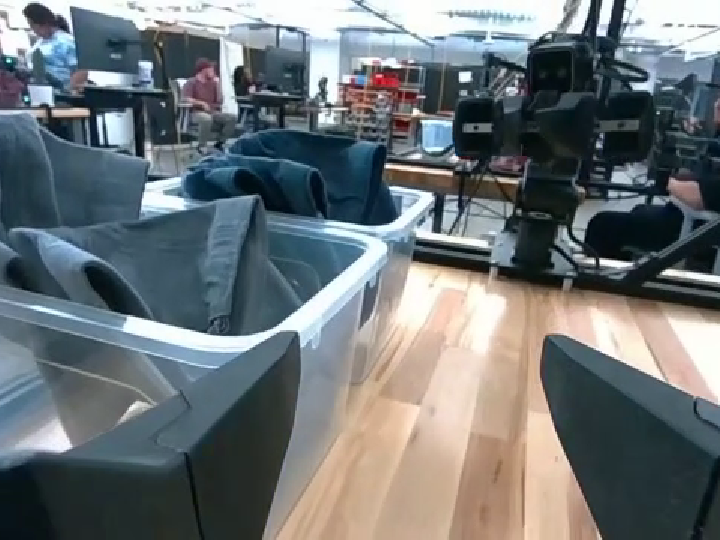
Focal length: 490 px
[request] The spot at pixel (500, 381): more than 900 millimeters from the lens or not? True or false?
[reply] false
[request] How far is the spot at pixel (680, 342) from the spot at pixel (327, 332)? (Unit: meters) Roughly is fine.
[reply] Taking depth into account, the spot at pixel (680, 342) and the spot at pixel (327, 332) are 0.50 meters apart.
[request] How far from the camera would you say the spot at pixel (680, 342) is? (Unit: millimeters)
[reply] Seen from the camera, the spot at pixel (680, 342) lies at a depth of 561 millimeters.
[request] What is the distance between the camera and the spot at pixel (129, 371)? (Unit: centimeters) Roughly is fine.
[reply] The range from the camera to the spot at pixel (129, 371) is 22 centimeters.
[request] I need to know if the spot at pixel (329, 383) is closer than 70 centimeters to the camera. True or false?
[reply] true
